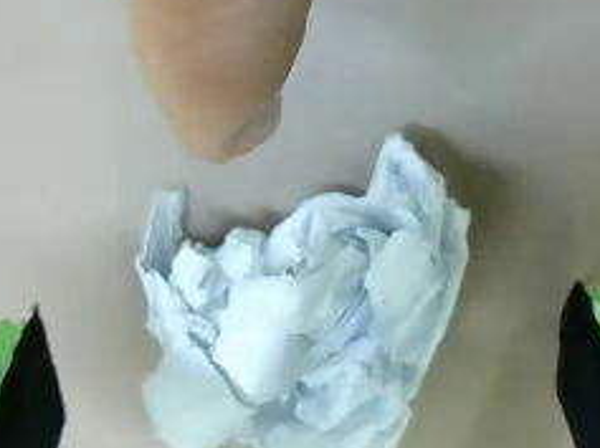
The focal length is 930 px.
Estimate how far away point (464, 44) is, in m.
0.150
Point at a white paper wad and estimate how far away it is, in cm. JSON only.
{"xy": [302, 310], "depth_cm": 13.9}
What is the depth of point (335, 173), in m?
0.158
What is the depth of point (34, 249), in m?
0.176
